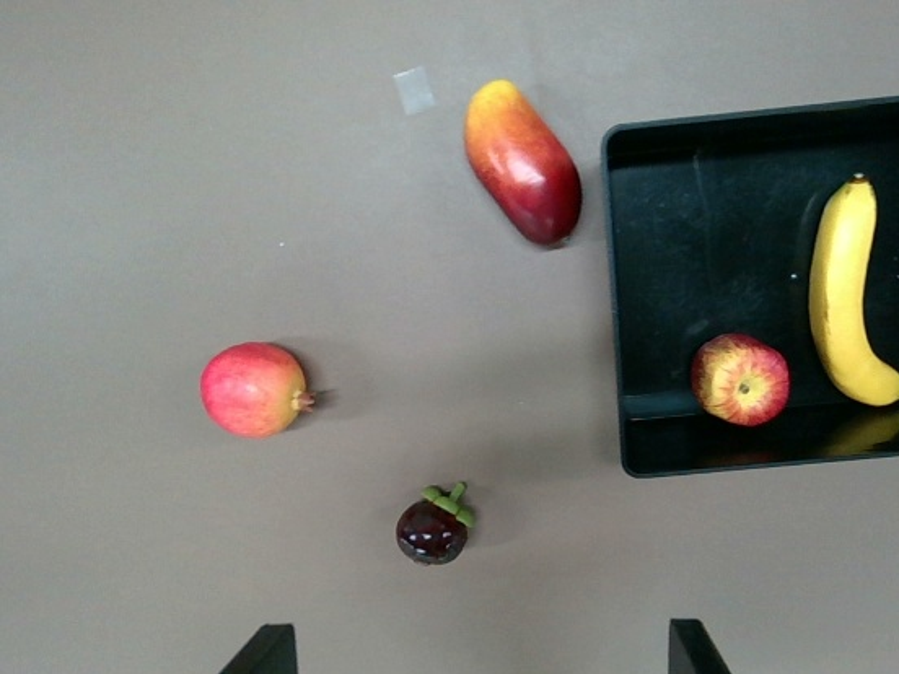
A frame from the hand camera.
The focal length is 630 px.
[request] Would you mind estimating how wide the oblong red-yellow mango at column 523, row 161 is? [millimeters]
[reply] 63 mm
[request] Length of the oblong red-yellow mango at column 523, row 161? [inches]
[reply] 4.6 in
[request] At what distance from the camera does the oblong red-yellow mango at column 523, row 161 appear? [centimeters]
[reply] 43.8 cm
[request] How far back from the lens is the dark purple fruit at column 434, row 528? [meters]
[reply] 0.532 m
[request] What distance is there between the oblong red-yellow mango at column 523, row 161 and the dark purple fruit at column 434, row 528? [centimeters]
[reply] 29.9 cm
